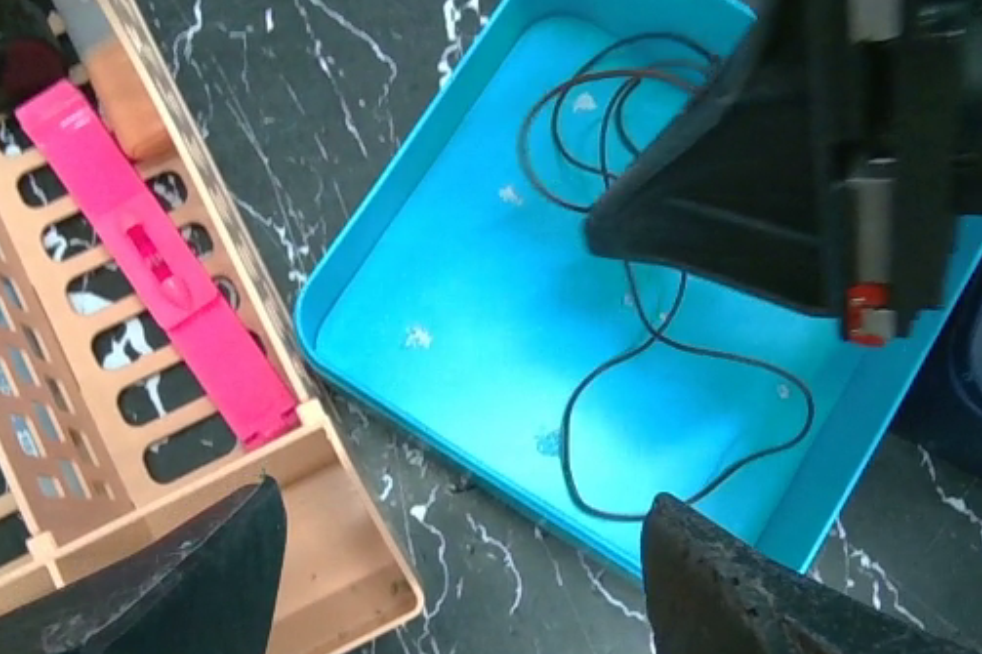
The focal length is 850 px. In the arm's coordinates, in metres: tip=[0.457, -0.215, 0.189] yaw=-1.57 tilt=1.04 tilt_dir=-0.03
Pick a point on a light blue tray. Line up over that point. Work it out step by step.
Light blue tray: at (463, 311)
Where the gripper would land: (436, 527)
Error right in the image ≈ 0.009 m
Error up in the image ≈ 0.082 m
Image right, in the arm's axes = (cos(yaw), sin(yaw)) = (cos(-1.57), sin(-1.57)) = (0.001, -1.000)
Image up, in the arm's axes = (-sin(yaw), cos(yaw)) = (1.000, 0.001)
Move = error right × image right + error up × image up = 0.009 × (0.001, -1.000) + 0.082 × (1.000, 0.001) = (0.082, -0.009) m
New position = tip + move = (0.457, -0.215) + (0.082, -0.009) = (0.539, -0.224) m
Length of the move = √(0.082² + (-0.009)²) = 0.082 m
Lined up to begin with (within 0.02 m)? 0.082 ≥ 0.02, so no
